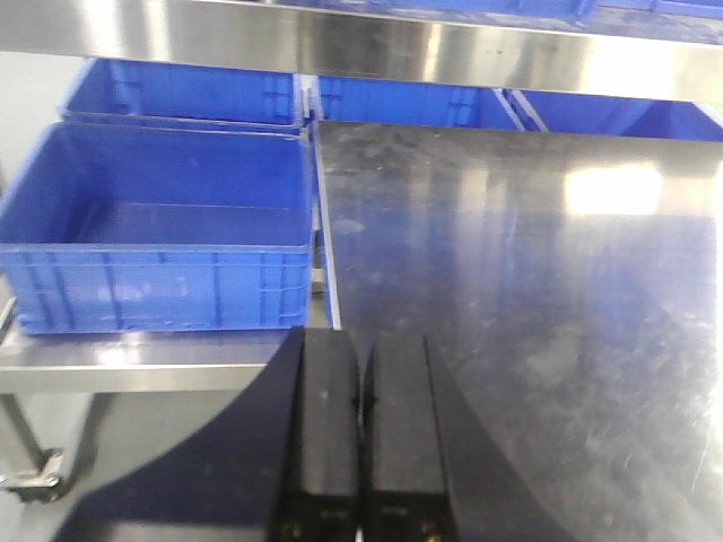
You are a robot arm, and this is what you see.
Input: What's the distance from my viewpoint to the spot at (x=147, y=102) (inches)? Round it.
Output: I'd say 44 in.
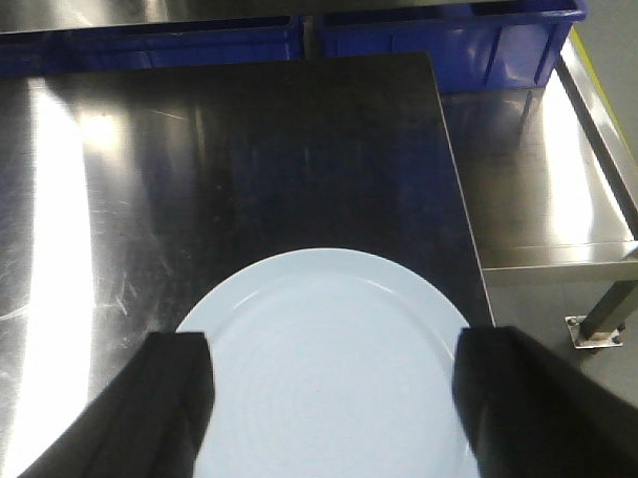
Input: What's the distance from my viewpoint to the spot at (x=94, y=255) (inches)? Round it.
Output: I'd say 14 in.
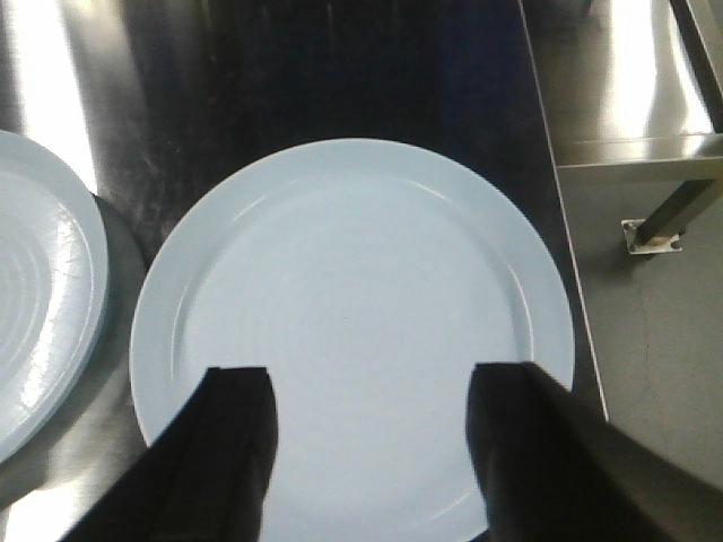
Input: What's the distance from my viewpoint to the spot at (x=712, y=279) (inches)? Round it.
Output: I'd say 43 in.
